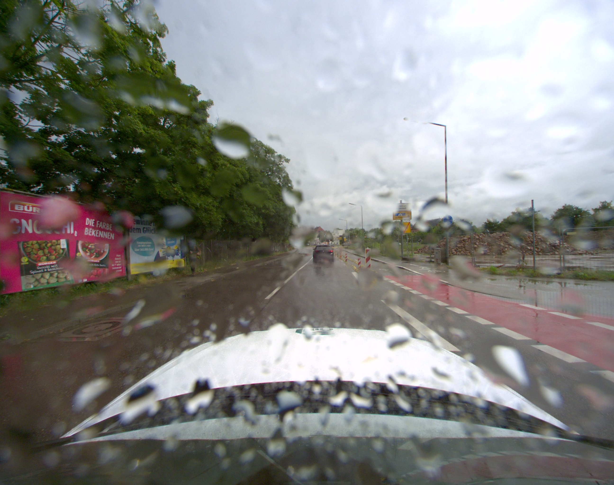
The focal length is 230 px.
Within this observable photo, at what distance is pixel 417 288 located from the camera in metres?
7.96

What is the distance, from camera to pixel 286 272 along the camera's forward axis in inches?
506

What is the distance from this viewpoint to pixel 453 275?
10.9 metres

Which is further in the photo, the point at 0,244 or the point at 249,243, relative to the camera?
the point at 249,243

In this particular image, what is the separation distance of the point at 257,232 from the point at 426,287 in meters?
22.1

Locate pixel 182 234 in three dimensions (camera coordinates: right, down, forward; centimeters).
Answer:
(-730, -38, 1298)

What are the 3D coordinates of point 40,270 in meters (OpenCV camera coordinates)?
(-7.66, 0.82, 6.49)

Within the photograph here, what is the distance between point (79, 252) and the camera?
760 centimetres

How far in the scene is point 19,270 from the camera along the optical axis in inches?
239

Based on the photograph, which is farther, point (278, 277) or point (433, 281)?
point (278, 277)

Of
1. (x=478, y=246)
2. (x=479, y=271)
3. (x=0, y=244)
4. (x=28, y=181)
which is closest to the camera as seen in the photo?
(x=0, y=244)

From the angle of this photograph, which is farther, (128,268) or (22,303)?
(128,268)

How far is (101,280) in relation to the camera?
8.31 m

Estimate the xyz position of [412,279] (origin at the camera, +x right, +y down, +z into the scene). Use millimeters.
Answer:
(4344, 1632, 9905)

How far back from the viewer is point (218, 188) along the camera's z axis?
41.9 ft

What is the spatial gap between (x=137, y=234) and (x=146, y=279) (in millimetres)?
1971

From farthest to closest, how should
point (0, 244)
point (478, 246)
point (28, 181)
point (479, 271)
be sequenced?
point (478, 246) → point (479, 271) → point (28, 181) → point (0, 244)

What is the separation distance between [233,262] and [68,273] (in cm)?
1160

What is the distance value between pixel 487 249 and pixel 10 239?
3054 centimetres

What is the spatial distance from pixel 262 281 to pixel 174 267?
5.69 meters

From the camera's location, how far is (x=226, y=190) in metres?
13.2

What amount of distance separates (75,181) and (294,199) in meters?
33.4

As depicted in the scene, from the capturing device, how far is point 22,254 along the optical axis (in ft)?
20.0
